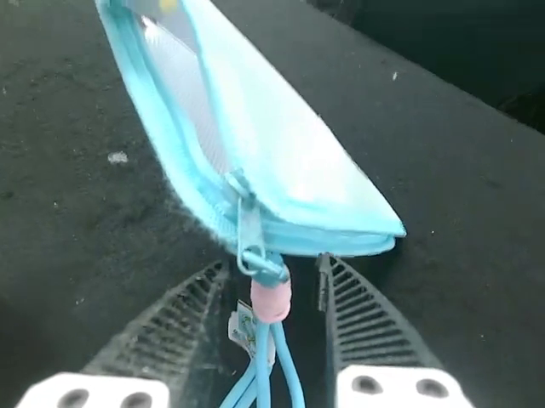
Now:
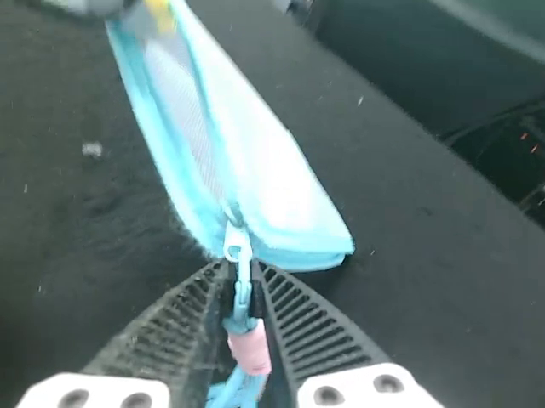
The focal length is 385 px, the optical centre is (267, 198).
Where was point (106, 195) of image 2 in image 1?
[136, 204]
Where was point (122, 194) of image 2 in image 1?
[153, 200]
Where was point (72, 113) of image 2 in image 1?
[97, 125]
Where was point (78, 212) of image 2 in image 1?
[110, 224]
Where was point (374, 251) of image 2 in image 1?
[433, 235]
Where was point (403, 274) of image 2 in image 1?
[470, 258]
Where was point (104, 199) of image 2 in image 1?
[135, 207]
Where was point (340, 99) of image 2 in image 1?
[373, 77]
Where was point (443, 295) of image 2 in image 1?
[520, 277]
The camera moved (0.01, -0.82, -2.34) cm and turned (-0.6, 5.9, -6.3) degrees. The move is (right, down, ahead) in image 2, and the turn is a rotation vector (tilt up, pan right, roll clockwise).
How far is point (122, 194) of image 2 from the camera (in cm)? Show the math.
In image 1: (153, 200)
Lens distortion: small
With the camera's turn undone = (153, 200) rotated by (0.6, -5.9, 6.3) degrees = (109, 181)
Disparity in x = 109 - 122 = -13 px
Pixels from centre = 109 - 267 = -158 px
Depth = (focal length × move right - pixels from centre × move ahead) / disparity = (385 × 0.01 - (-158) × (-2.34)) / (-13) = (3.85 - 369.72) / (-13) = -365.87 / (-13) = 28.1 cm
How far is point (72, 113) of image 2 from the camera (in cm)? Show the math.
In image 1: (97, 125)
Lens distortion: small
With the camera's turn undone = (97, 125) rotated by (0.6, -5.9, 6.3) degrees = (57, 95)
Disparity in y = 95 - 113 = -18 px
Pixels from centre = 95 - 198 = -103 px
Depth = (focal length × move down - pixels from centre × move ahead) / disparity = (385 × (-0.82) - (-103) × (-2.34)) / (-18) = (-315.7 - 241.02) / (-18) = -556.72 / (-18) = 30.9 cm
